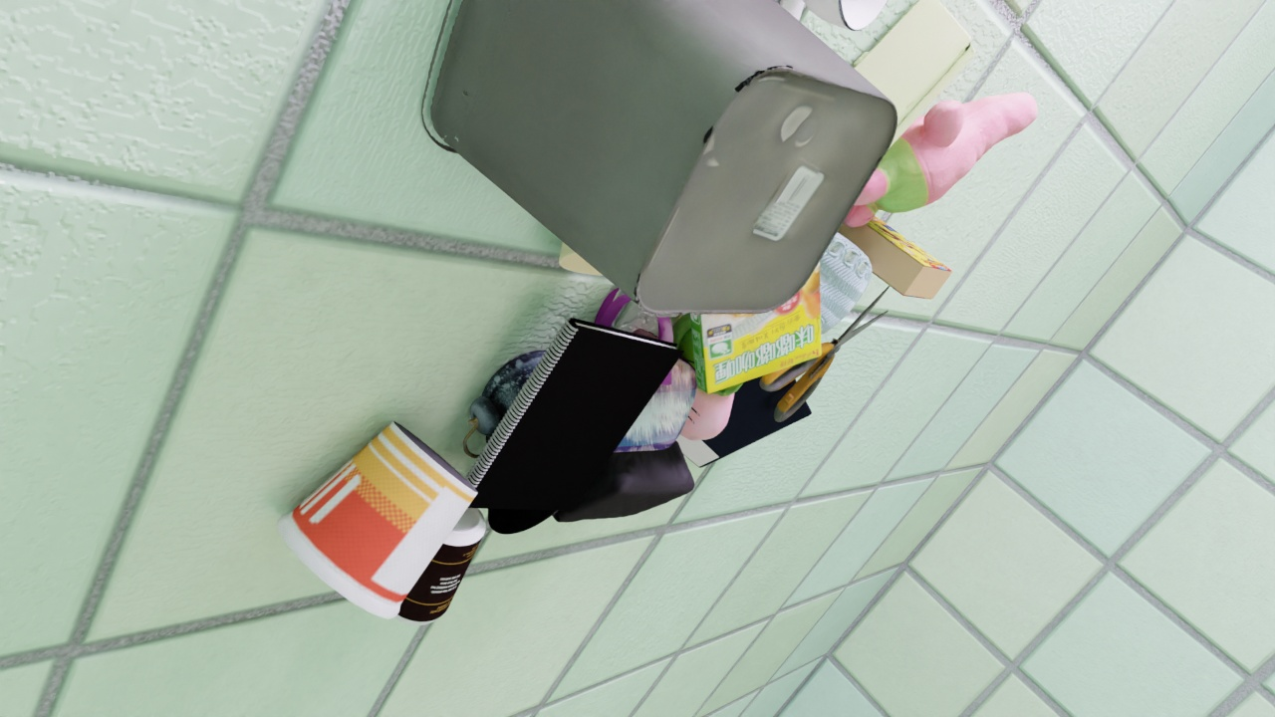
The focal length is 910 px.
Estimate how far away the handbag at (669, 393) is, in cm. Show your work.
Endpoints: (617, 289), (643, 451)
Real span: about 16.3 cm
Apparent span = sqrt((643 - 617)^2 + (451 - 289)^2) = 164 px
Distance = focal length * real span / apparent span = 910 * 16.3 / 164 = 90.4 cm
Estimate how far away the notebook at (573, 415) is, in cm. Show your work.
Endpoints: (626, 332), (506, 509)
Real span: about 19.8 cm
Apparent span = sqrt((626 - 506)^2 + (509 - 332)^2) = 214 px
Distance = focal length * real span / apparent span = 910 * 19.8 / 214 = 84.2 cm
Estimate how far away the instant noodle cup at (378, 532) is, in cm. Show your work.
Endpoints: (436, 454), (326, 584)
Real span: about 14.3 cm
Apparent span = sqrt((436 - 326)^2 + (584 - 454)^2) = 170 px
Distance = focal length * real span / apparent span = 910 * 14.3 / 170 = 76.5 cm
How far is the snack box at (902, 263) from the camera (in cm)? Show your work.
Endpoints: (843, 225), (938, 292)
Real span: about 13.5 cm
Apparent span = sqrt((938 - 843)^2 + (292 - 225)^2) = 116 px
Distance = focal length * real span / apparent span = 910 * 13.5 / 116 = 105.9 cm
